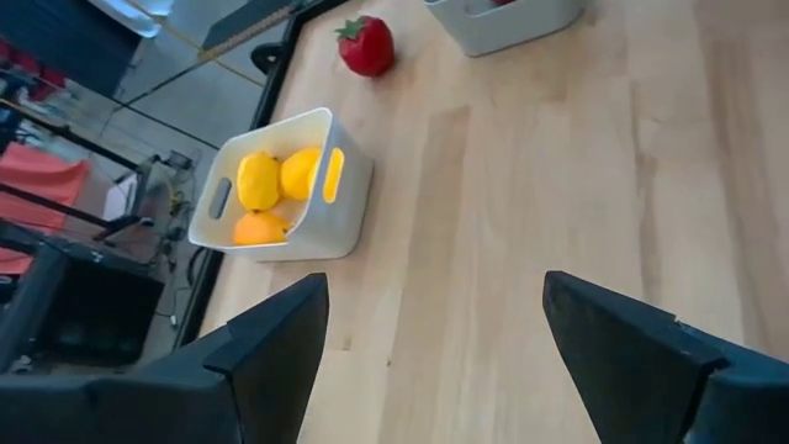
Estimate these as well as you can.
How wide is the yellow fruit at (255, 180) where the fingers would close on it, in metres? Reply in plain English.
Somewhere near 0.044 m.

how big is the yellow fruit at (255, 180) lengthwise
Give it in metres. Reply in plain English.
I make the yellow fruit at (255, 180) about 0.065 m.

So how far is the orange fruit at (261, 227) from the white basket at (327, 222), in metres? Reply in plain English.
Just about 0.103 m.

